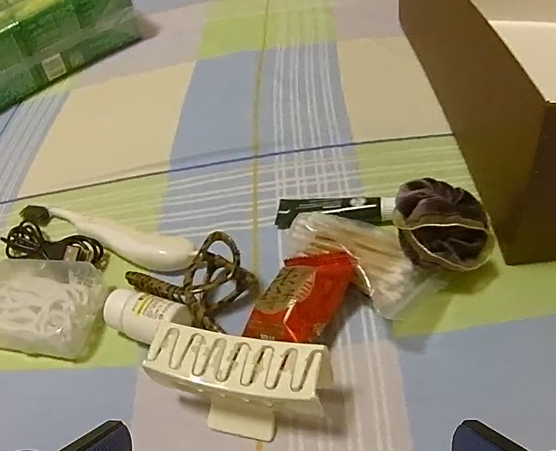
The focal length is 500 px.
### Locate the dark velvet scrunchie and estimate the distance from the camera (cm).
441,231, 26.2 centimeters

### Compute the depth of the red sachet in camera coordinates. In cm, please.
The red sachet sits about 25.1 centimeters away.

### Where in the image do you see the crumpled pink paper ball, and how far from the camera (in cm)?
No crumpled pink paper ball in view, so I can't say.

